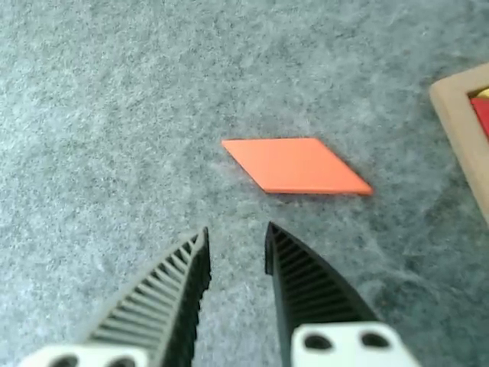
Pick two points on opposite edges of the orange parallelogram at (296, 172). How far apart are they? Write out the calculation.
Actual span ≈ 2.5 cm
Endpoints: (296, 193), (297, 138)
Apparent span = √((297 - 296)² + (193 - 138)²) = 55 px
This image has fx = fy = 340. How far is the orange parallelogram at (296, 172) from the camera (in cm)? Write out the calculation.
Depth = focal length · actual span / apparent span = 340 · 2.5 / 55 = 15.5 cm
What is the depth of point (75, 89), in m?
0.217
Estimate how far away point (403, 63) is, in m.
0.155
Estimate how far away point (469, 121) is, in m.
0.136
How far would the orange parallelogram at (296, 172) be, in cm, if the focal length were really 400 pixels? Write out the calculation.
Depth = focal length · actual span / apparent span = 400 · 2.5 / 55 = 18.2 cm
